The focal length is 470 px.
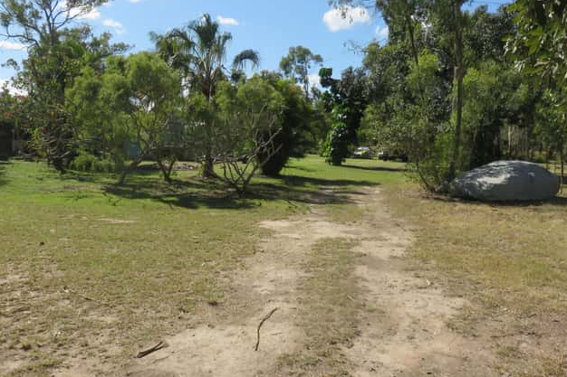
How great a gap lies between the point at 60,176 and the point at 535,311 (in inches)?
766

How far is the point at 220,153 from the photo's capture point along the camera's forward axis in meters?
14.9

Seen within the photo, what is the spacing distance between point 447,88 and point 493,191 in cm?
1007

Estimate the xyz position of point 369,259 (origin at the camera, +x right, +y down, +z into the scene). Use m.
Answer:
(1.33, 1.10, 7.38)

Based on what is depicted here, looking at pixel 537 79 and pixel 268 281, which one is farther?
pixel 268 281

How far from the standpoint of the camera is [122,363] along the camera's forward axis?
3.81m

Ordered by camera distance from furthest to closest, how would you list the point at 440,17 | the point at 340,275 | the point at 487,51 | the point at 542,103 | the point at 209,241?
the point at 487,51 → the point at 542,103 → the point at 440,17 → the point at 209,241 → the point at 340,275

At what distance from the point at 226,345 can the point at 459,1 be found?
14.5 m

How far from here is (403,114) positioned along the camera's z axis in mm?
16181

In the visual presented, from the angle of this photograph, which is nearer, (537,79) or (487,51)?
(537,79)

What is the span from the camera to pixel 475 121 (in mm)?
17250

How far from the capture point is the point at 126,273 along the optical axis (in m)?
6.16

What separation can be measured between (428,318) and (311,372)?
1694 mm

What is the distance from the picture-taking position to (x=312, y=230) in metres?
9.77

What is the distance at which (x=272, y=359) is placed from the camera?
3935mm

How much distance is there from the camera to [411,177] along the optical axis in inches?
646

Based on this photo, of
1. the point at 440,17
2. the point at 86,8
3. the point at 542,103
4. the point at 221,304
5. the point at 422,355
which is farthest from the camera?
the point at 86,8

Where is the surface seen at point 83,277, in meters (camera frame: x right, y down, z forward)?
(-2.45, 1.09, 5.92)

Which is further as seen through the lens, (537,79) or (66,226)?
(66,226)

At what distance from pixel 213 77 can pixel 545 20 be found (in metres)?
18.6

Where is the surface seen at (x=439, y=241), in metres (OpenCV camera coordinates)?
(2.89, 0.99, 8.72)

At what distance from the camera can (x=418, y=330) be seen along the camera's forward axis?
4.55m

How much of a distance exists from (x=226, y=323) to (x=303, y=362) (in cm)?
110
